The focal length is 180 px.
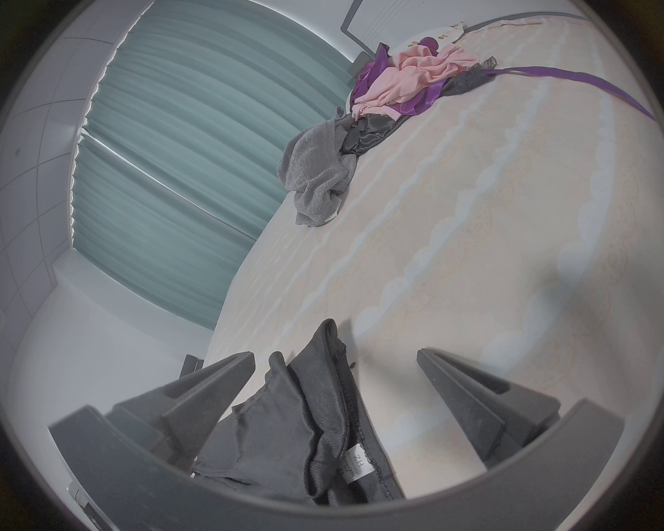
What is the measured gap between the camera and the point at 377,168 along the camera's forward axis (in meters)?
0.243

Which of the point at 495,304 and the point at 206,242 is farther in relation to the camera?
the point at 206,242

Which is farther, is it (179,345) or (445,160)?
(179,345)

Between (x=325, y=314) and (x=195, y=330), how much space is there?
2.856 metres

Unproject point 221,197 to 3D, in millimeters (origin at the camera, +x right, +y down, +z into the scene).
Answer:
(-931, -567, 1308)

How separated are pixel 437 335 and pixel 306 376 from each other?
102 millimetres

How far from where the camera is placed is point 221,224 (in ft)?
4.686

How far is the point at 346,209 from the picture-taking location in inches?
10.03

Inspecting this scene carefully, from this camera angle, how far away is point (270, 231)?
0.772 meters

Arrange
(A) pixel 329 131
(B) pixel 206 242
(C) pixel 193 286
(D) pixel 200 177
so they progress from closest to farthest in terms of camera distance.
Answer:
(A) pixel 329 131, (D) pixel 200 177, (B) pixel 206 242, (C) pixel 193 286

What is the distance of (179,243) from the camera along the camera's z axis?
4.684 feet

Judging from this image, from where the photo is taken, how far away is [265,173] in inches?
50.51

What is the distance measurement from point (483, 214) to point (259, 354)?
0.310 m

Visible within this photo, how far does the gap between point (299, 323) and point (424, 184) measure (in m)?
0.197

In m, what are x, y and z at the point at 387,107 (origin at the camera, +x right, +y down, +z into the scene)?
(0.103, -0.291, 0.255)

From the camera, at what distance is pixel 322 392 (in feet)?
0.354

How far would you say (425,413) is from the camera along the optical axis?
0.223 feet

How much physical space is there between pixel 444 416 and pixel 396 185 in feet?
0.670

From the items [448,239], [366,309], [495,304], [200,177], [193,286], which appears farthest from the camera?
[193,286]

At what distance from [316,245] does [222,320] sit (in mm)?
721

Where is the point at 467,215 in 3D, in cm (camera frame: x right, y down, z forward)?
(9.1, -3.3, 10.1)

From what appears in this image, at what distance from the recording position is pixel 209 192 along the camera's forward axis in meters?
1.256

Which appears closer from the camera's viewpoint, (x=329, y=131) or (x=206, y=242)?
(x=329, y=131)
